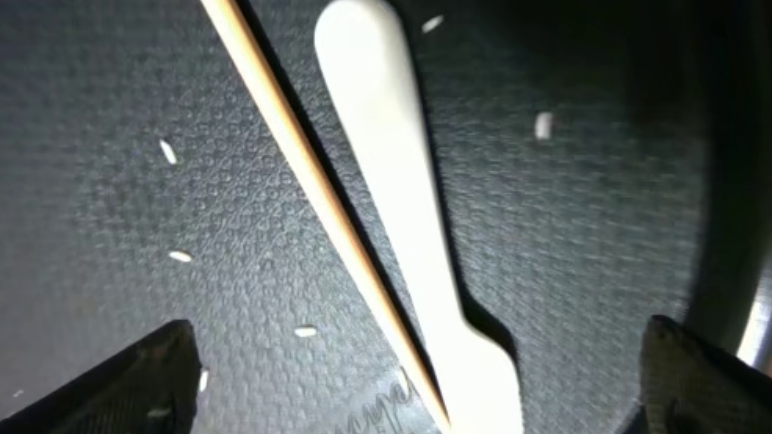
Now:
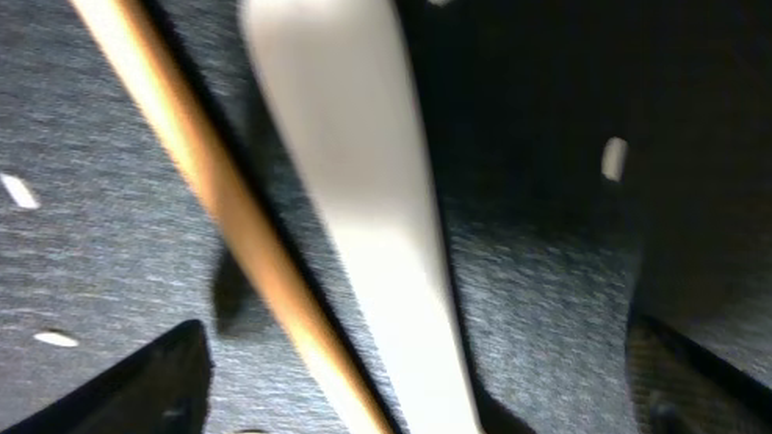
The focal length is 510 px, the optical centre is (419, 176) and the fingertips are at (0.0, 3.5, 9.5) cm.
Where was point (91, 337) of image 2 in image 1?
[202, 256]
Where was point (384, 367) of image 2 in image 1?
[400, 277]
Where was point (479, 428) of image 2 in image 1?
[464, 318]
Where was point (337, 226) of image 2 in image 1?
[368, 173]
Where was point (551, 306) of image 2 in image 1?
[511, 229]
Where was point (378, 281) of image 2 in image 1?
[395, 212]
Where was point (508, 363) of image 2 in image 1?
[484, 273]
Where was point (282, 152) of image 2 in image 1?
[333, 124]
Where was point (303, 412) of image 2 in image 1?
[343, 313]
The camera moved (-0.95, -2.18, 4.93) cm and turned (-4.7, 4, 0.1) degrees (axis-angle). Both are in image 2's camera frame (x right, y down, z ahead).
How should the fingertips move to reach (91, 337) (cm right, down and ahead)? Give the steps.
Match in image 1: (202, 256)
Lens distortion: small
With the camera's turn undone = (202, 256) rotated by (4.7, -4, -0.1) degrees = (161, 216)
Shift in y = 216 - 337 = -121 px
Pixels from centre = 216 - 176 = 40 px
Depth = (focal length * move down - pixels from centre * move ahead) / shift = (510 * (-2.18) - 40 * 4.93) / (-121) = (-1111.8 - 197.2) / (-121) = -1309 / (-121) = 10.8 cm
Right of the camera = (x - centre x) * depth / focal length = (91 - 419) * 10.8 / 510 = -6.9 cm
Down from the camera = (y - centre y) * depth / focal length = (337 - 176) * 10.8 / 510 = 3.4 cm
Offset = (right, down, depth) - fingertips = (-6.9, 3.4, 10.8) - (0.0, 3.5, 9.5) = (-6.9, -0.1, 1.3) cm
Is that point where the fingertips would close? no
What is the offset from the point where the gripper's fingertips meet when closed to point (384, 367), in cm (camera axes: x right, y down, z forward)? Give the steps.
Match in image 1: (400, 277)
Lens distortion: small
With the camera's turn undone = (400, 277) rotated by (4.7, -4, -0.1) degrees = (365, 235)
Shift in y = 235 - 367 = -132 px
Pixels from centre = 235 - 176 = 59 px
Depth = (focal length * move down - pixels from centre * move ahead) / shift = (510 * (-2.18) - 59 * 4.93) / (-132) = (-1111.8 - 290.87) / (-132) = -1402.67 / (-132) = 10.6 cm
Right of the camera = (x - centre x) * depth / focal length = (384 - 419) * 10.6 / 510 = -0.7 cm
Down from the camera = (y - centre y) * depth / focal length = (367 - 176) * 10.6 / 510 = 4.0 cm
Offset = (right, down, depth) - fingertips = (-0.7, 4.0, 10.6) - (0.0, 3.5, 9.5) = (-0.7, 0.5, 1.1) cm
Is that point where the fingertips would close? maybe
